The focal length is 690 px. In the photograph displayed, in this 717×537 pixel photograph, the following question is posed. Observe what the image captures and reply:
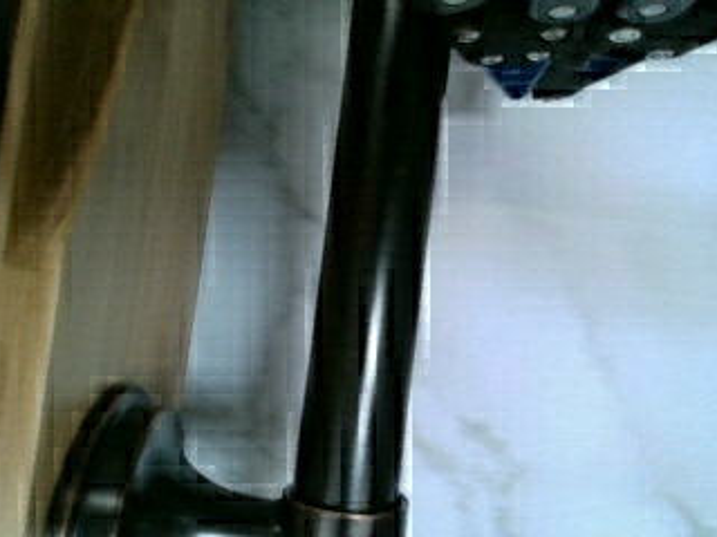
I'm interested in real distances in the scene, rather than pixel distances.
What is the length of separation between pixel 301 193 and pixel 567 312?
9.4cm

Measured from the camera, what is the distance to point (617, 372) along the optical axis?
0.219 m

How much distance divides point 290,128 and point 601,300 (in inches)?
4.51

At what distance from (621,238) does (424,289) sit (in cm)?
6.7

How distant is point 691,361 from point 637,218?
0.163ft

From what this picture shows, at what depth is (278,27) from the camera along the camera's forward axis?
0.223 metres

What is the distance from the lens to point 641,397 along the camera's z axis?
21.9 cm

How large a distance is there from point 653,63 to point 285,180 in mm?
127

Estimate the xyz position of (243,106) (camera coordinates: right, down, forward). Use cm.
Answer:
(-3.7, -5.2, 22.2)

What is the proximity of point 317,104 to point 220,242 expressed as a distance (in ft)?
0.177

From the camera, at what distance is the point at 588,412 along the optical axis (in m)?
0.219

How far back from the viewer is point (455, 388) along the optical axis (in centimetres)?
21.9

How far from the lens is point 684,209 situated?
0.222m

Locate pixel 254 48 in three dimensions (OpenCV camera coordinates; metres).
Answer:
(-0.033, -0.071, 0.223)

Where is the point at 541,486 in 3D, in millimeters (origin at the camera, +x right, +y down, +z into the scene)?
(58, 69, 218)

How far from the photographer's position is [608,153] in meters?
0.222

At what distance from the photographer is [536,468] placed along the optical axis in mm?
218

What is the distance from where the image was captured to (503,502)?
21.7 cm
